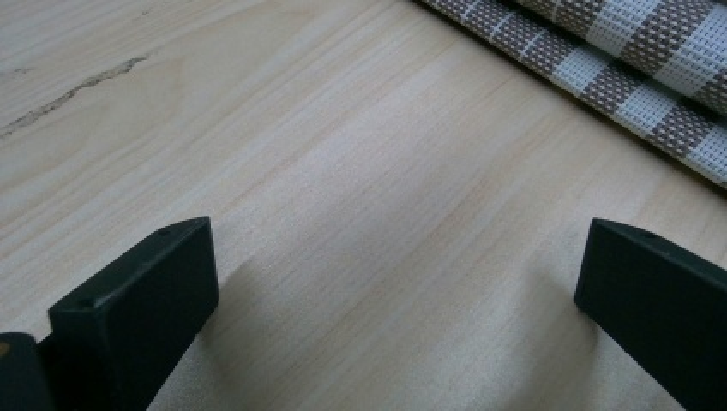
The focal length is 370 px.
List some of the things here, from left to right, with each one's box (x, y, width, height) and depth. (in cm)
1. brown white checkered cloth: [424, 0, 303, 188], 11.1 cm
2. brown white checkered cloth: [518, 0, 209, 116], 10.5 cm

